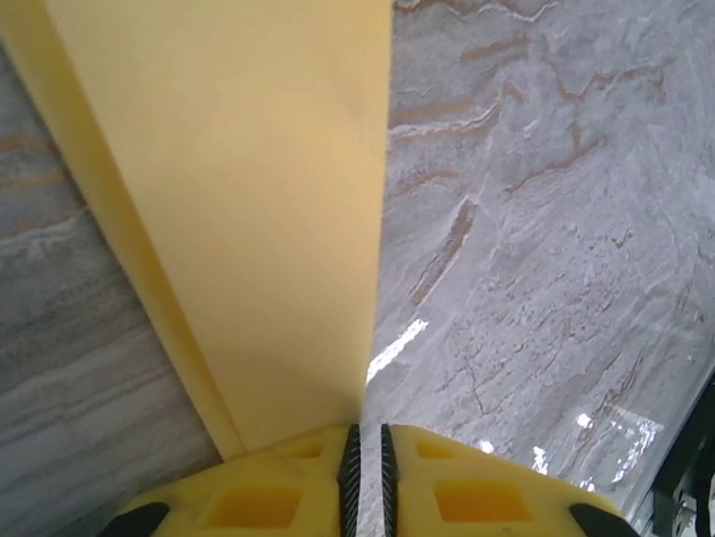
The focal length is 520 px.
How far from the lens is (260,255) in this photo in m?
0.070

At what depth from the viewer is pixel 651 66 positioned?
0.146 meters

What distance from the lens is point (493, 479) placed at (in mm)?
69

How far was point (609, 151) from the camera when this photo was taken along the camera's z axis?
14.1 cm

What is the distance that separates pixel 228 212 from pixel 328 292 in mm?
22

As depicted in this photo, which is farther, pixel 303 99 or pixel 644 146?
pixel 644 146

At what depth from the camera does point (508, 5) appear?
97mm

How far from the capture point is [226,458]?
0.077 m

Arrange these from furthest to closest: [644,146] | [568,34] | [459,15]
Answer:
[644,146], [568,34], [459,15]

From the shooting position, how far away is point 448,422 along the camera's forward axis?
11.8 cm

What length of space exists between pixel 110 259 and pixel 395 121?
1.92 inches

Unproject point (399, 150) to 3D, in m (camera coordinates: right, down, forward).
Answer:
(0.007, -0.020, 0.087)

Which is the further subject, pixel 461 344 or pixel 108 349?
pixel 461 344

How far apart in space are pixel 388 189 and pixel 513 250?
0.148 ft

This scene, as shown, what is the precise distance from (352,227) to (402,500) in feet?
0.130

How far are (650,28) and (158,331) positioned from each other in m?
0.150

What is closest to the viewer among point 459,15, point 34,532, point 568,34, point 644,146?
point 34,532

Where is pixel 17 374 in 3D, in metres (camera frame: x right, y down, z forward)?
(-0.037, 0.012, 0.056)

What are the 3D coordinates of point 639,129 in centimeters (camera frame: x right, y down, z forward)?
(8.4, -4.1, 15.1)

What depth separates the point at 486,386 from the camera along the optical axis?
0.126m

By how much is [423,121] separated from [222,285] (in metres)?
0.045

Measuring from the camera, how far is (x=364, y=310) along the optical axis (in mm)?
87
